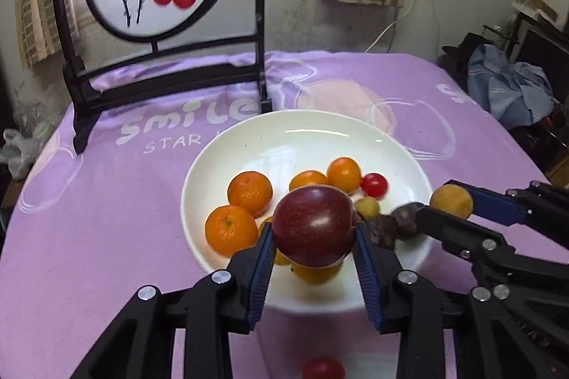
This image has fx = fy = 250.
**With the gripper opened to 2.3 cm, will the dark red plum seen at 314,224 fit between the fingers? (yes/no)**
no

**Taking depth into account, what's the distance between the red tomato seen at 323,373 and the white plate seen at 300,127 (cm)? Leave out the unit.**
27.9

